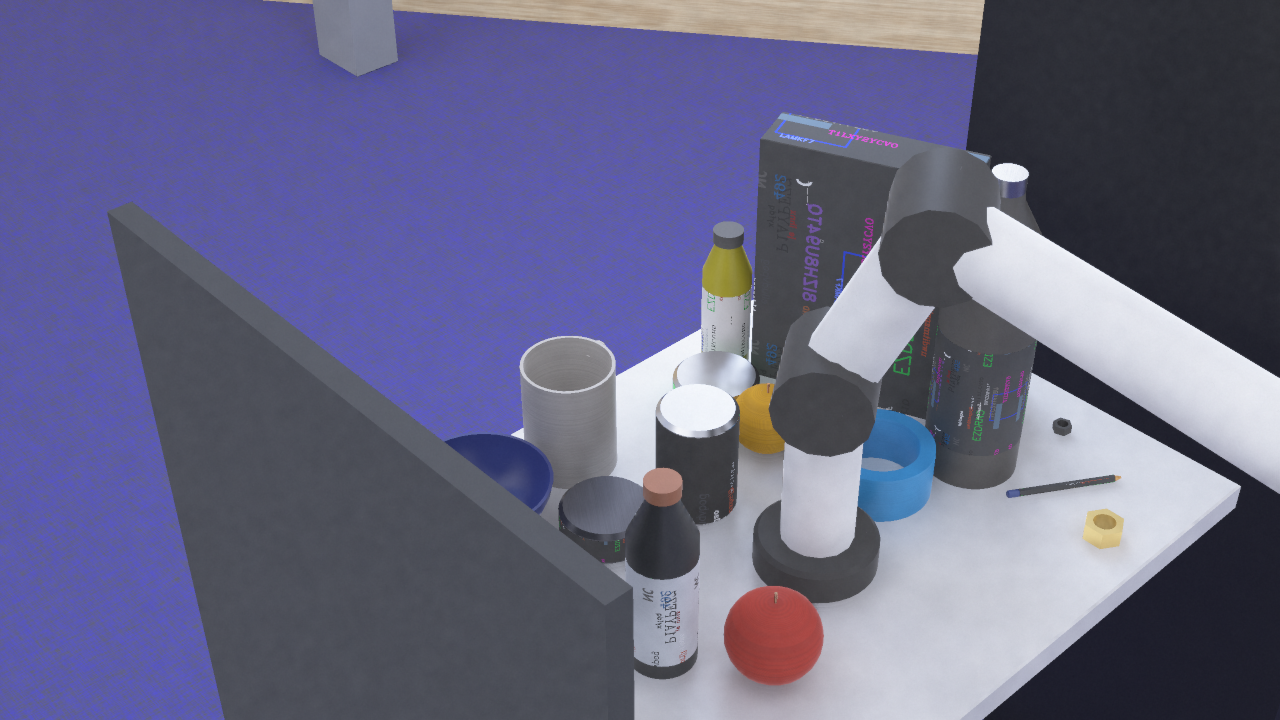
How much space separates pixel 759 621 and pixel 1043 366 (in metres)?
0.839

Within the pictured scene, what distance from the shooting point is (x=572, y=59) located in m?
4.087

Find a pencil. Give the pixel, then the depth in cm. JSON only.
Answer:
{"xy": [1062, 486], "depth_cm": 153.3}

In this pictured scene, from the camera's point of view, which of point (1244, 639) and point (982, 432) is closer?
point (982, 432)

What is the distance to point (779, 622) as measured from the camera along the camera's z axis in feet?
4.291

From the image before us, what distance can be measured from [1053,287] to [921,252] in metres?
0.098

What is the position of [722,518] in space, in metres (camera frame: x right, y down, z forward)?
(0.074, 0.143, 1.502)

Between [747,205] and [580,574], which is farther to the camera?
[747,205]

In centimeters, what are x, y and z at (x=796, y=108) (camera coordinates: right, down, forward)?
(36.4, -58.5, 387.9)

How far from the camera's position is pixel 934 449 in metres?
1.511

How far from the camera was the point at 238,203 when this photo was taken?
3.556 m

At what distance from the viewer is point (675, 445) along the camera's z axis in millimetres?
1449

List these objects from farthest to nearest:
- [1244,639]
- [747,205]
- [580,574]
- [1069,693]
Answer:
[747,205] → [1069,693] → [1244,639] → [580,574]

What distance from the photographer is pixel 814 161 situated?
1.511m

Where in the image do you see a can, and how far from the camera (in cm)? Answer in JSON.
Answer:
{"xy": [700, 448], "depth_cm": 144.3}

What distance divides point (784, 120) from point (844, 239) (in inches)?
4.88

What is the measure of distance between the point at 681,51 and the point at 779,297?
2.600 metres

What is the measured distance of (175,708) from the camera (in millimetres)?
2430

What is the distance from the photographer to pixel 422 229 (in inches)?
136.57
